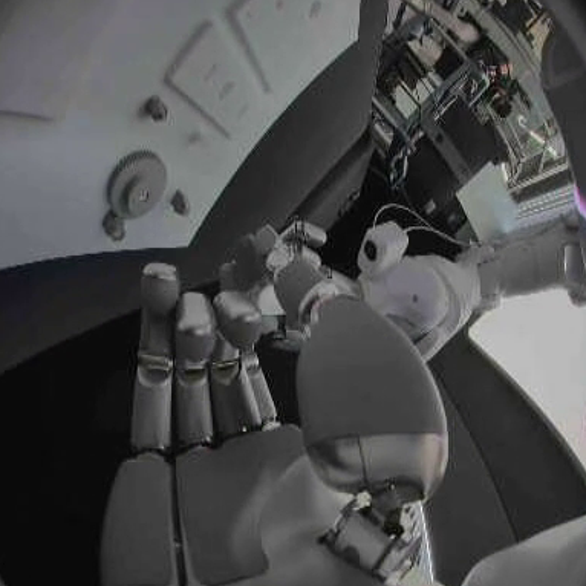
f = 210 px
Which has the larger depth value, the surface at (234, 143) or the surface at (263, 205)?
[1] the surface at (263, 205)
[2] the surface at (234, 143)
[1]
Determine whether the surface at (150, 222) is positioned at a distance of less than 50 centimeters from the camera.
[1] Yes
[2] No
[1]
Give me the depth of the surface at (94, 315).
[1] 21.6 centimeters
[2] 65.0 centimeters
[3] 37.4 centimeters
[1]
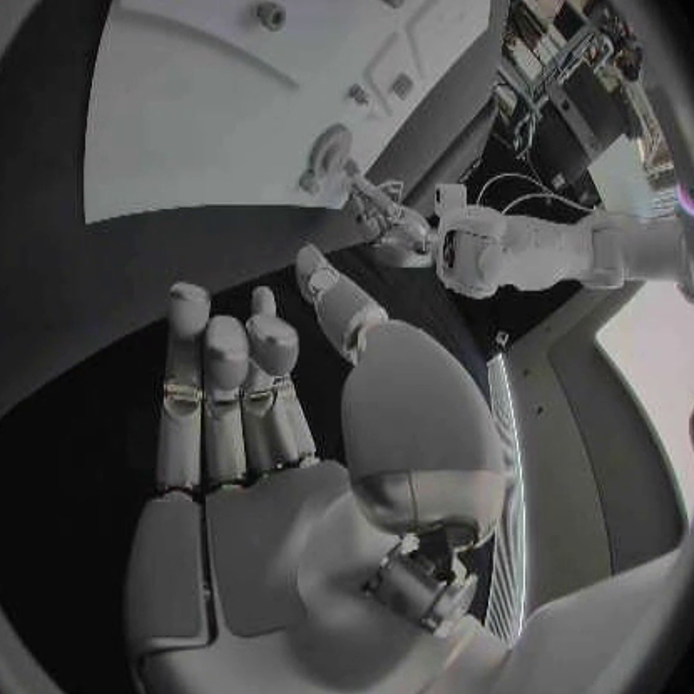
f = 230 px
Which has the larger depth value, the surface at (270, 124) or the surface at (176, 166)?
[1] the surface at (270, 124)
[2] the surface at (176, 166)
[1]
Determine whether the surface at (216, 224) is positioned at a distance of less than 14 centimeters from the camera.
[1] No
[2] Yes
[1]
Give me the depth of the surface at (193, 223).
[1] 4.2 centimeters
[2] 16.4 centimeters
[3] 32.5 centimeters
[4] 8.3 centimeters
[2]
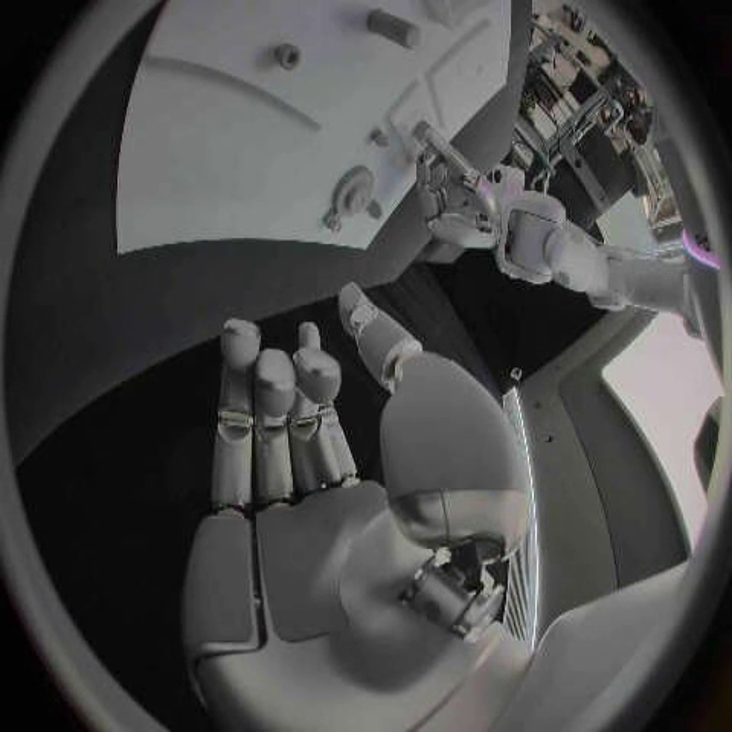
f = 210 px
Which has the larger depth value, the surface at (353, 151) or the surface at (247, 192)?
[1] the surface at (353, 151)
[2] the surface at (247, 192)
[1]
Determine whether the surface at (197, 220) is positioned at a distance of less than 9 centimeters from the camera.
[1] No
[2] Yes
[1]
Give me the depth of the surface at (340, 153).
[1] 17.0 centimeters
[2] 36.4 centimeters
[1]
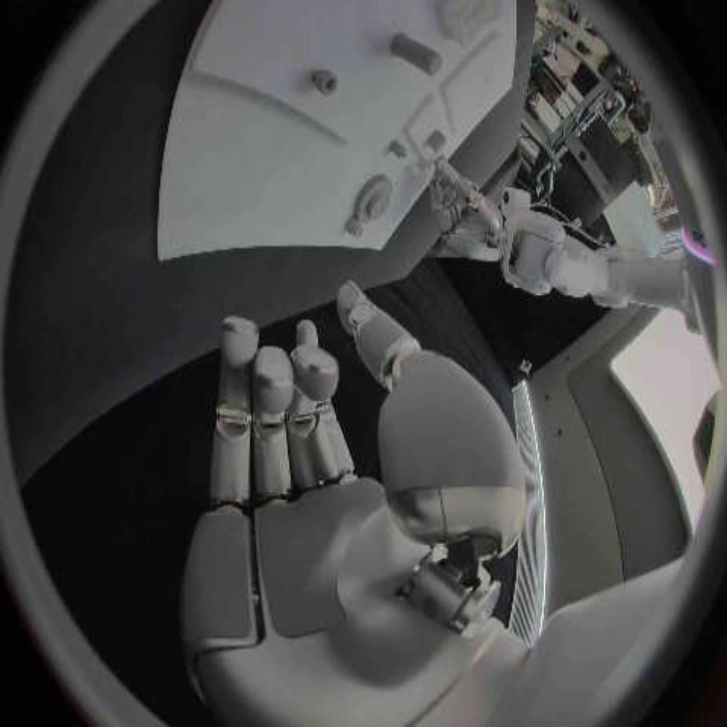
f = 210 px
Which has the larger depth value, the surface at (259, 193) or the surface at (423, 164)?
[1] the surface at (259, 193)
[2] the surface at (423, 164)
[2]
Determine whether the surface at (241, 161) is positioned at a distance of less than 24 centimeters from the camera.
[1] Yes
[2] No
[1]
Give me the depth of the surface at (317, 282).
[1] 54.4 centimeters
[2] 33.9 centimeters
[2]
